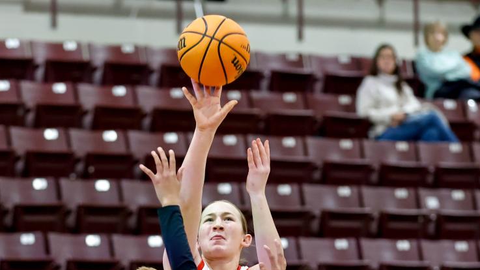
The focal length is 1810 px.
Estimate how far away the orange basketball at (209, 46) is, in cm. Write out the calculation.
Edges: (177, 51), (250, 51)
True span ≈ 24.6 cm
Apparent span = 250 − 177 = 73 px
Depth = focal length × true span ÷ apparent span = 1810 × 24.6 ÷ 73 = 609.9 cm
